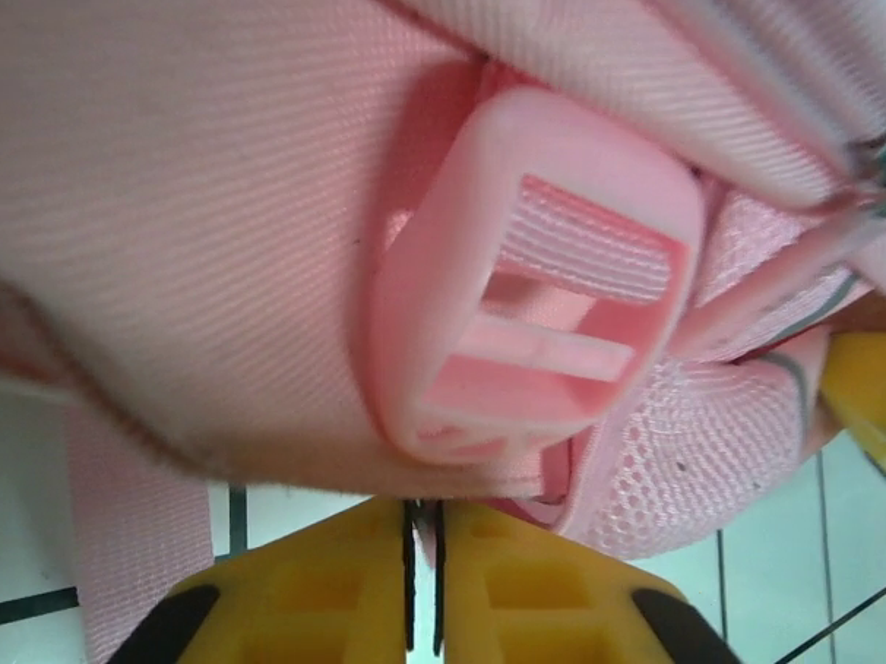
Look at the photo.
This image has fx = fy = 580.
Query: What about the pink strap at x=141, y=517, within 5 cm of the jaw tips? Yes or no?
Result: no
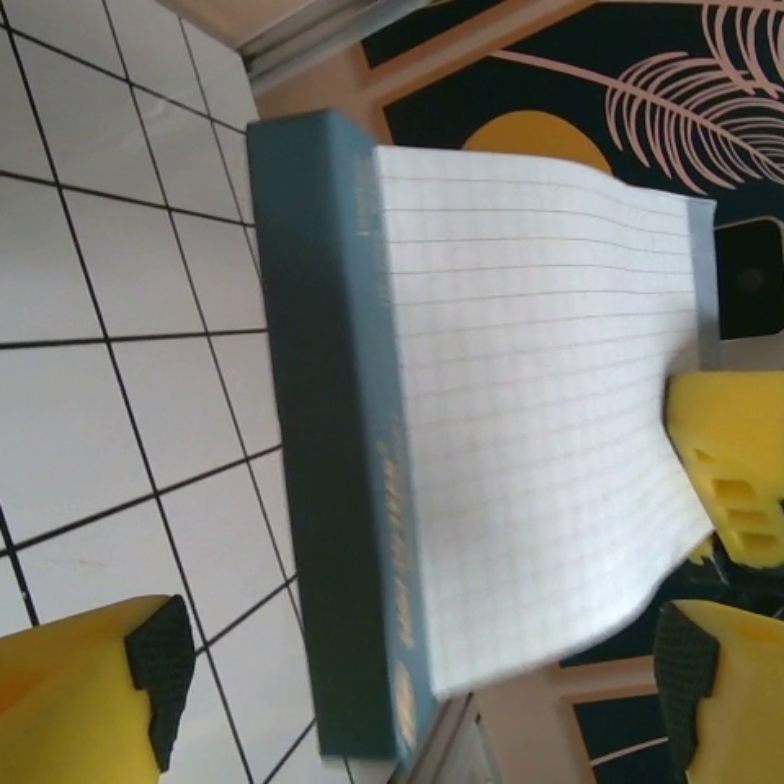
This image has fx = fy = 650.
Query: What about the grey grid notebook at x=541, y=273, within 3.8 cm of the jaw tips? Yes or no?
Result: no
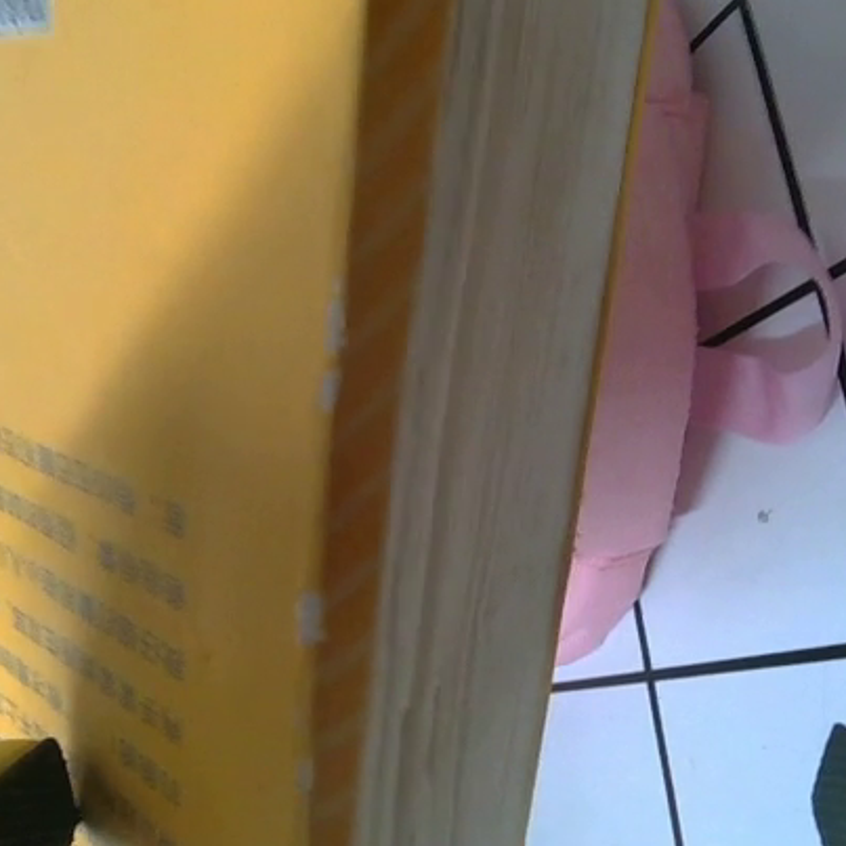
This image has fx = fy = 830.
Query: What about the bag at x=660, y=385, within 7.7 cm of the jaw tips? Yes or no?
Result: no
